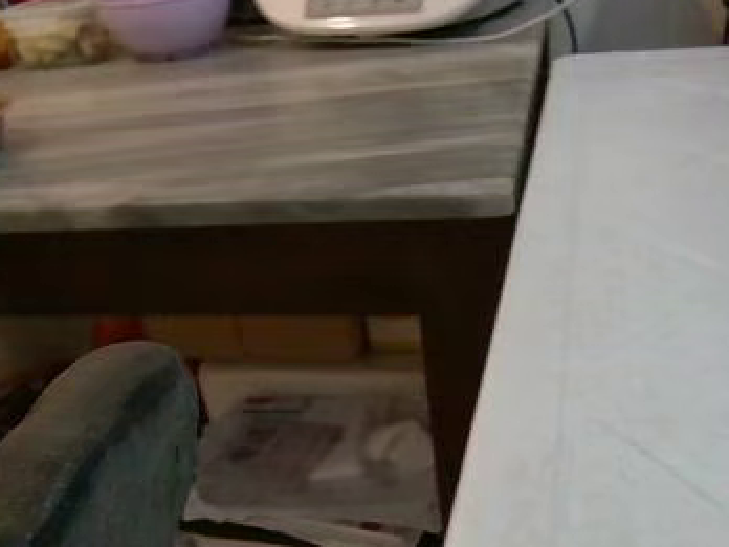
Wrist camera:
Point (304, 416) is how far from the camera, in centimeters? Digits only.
103.4
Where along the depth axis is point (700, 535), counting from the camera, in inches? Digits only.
8.2
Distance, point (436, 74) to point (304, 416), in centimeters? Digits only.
48.9
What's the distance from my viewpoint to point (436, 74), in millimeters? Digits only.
706
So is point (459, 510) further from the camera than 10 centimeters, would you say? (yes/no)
yes
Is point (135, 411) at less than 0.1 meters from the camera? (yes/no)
yes
